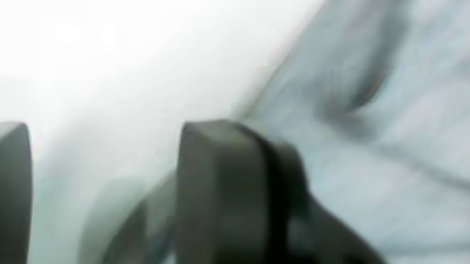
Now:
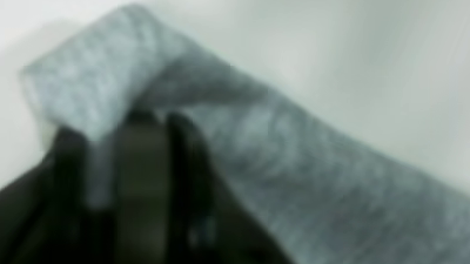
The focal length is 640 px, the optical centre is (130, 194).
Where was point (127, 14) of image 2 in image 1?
out of view
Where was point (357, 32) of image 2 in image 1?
out of view
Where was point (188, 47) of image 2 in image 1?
out of view
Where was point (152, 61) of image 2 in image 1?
out of view
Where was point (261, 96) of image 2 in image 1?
out of view
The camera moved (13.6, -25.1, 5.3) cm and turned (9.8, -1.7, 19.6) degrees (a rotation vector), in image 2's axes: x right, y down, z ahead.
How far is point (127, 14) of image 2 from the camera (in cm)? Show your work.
In image 1: out of view, so can't triangulate
Depth: about 12.2 cm
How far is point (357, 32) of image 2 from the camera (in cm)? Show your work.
In image 1: out of view, so can't triangulate
Depth: about 13.4 cm
